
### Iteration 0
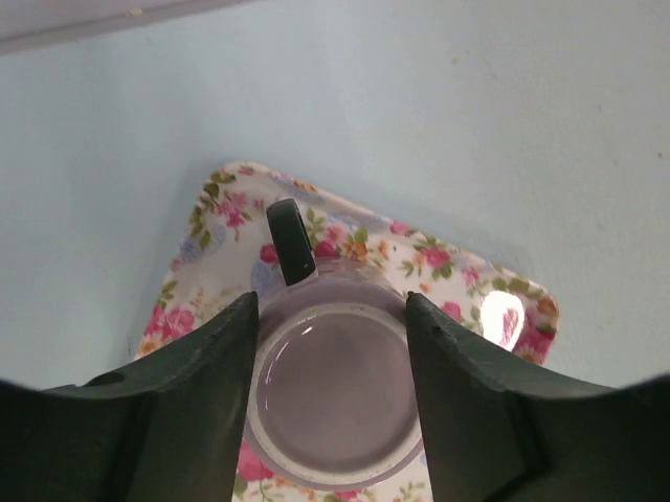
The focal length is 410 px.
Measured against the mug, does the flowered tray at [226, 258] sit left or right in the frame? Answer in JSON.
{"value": "left"}

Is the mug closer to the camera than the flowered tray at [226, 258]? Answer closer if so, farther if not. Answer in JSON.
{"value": "closer"}

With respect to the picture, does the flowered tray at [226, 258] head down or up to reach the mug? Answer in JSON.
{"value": "down"}


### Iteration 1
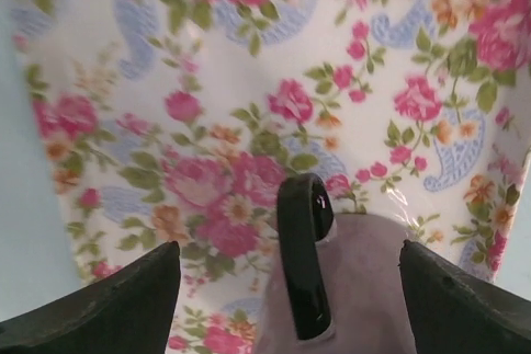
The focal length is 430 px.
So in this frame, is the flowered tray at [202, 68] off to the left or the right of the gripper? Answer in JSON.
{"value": "left"}

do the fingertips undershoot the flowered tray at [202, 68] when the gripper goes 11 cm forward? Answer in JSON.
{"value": false}

